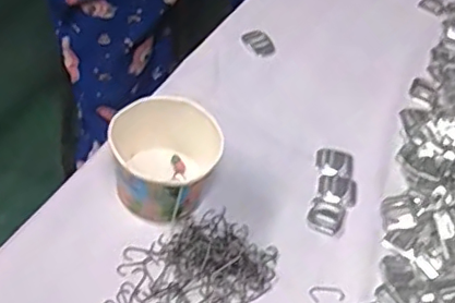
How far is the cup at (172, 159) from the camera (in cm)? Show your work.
Edge pixels: (164, 95), (164, 223)
True size ≈ 11.2 cm
Size in pixels = 223 − 95 = 128 px
Focal length ≈ 640 px
Depth = focal length × true size / size in pixels = 640 × 11.2 / 128 = 56.0 cm
